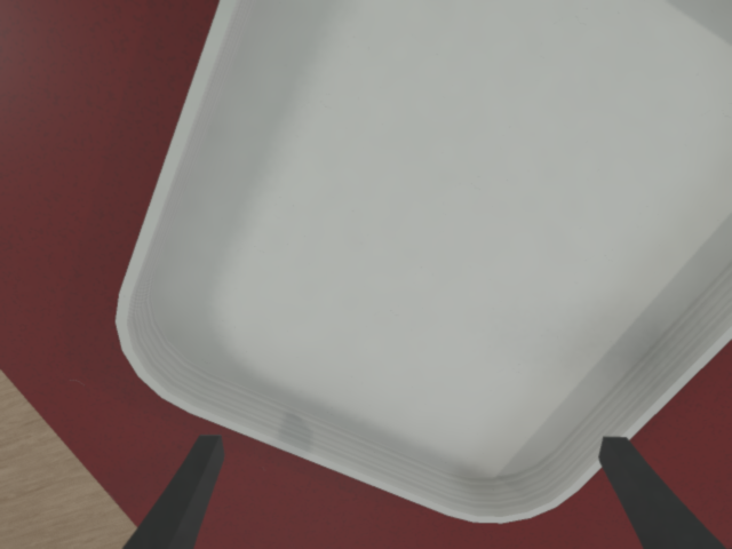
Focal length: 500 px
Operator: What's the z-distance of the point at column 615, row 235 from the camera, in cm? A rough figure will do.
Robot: 20
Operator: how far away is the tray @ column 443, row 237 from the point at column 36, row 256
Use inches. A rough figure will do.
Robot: 7
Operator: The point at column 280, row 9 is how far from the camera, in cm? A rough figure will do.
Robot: 17
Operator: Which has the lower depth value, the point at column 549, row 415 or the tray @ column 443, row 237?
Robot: tray @ column 443, row 237
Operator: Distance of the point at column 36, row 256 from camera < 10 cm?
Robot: no
